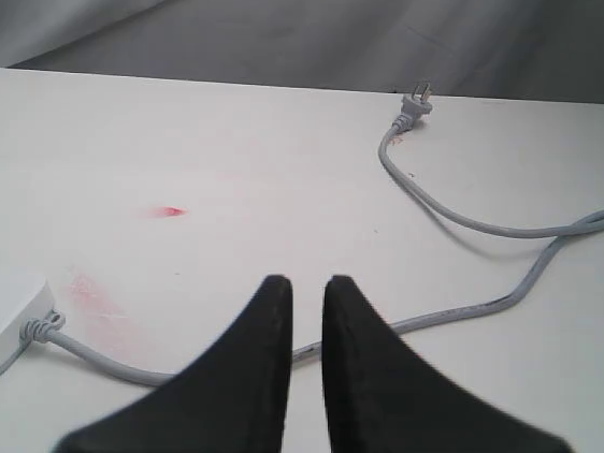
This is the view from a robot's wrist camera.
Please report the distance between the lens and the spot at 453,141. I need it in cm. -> 56.8 cm.
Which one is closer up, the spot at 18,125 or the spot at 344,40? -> The spot at 18,125.
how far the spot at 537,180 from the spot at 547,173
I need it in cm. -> 2.0 cm.
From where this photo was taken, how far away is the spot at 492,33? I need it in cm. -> 88.1 cm.
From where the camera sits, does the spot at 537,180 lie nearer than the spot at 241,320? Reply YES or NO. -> NO.
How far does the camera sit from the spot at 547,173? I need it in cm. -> 51.9 cm.
